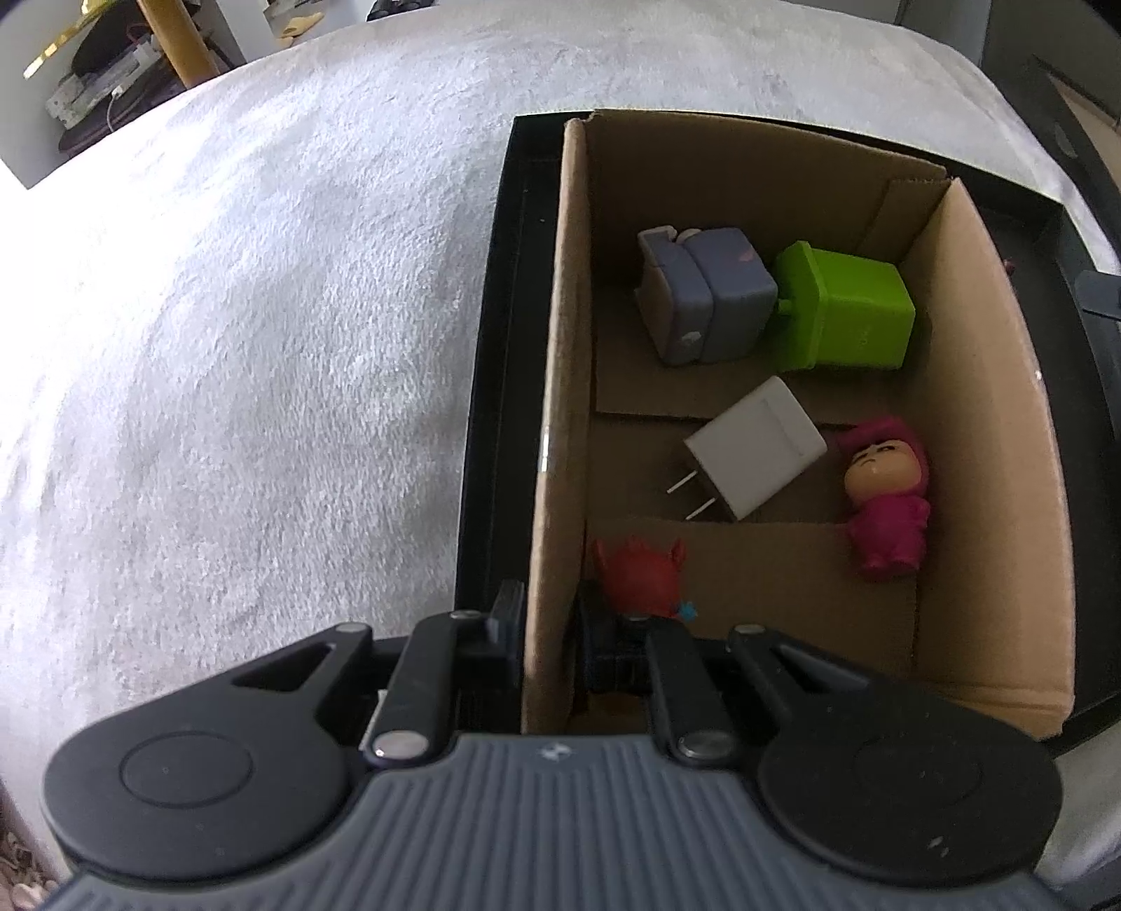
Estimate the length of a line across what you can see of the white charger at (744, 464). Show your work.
Actual size ≈ 3.3 cm
Edge pixels: (712, 420), (769, 498)
Size in the image = √((769 − 712)² + (498 − 420)²) = 97 px
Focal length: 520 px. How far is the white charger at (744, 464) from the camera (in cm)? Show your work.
Depth = focal length × actual size ÷ size in the image = 520 × 3.3 ÷ 97 = 17.7 cm
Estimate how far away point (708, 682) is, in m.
0.070
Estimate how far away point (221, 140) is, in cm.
35.4
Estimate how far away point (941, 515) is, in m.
0.151
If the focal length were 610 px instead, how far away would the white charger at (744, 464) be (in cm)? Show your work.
Depth = focal length × actual size ÷ size in the image = 610 × 3.3 ÷ 97 = 20.8 cm
